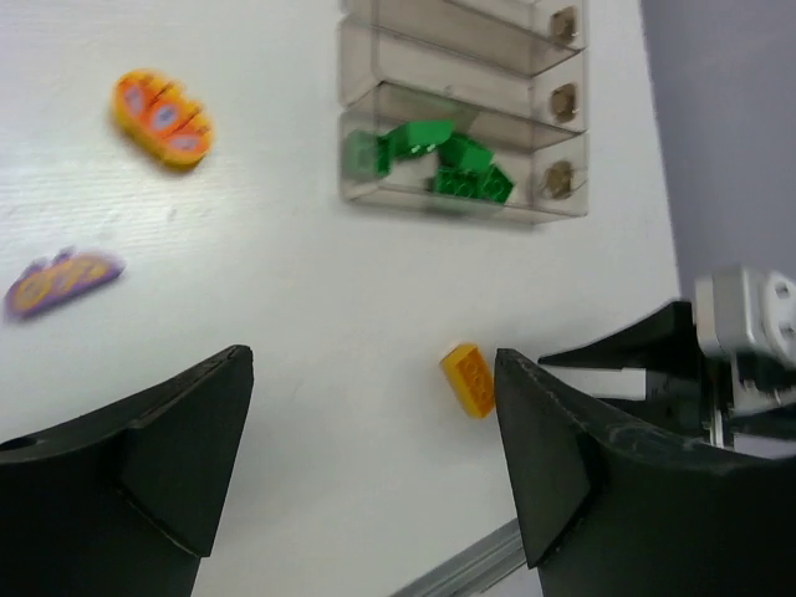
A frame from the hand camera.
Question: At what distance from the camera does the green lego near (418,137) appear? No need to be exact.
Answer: approximately 399 millimetres

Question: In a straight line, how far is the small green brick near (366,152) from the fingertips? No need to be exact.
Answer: approximately 249 millimetres

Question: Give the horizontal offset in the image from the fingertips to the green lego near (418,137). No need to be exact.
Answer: 28 millimetres to the right

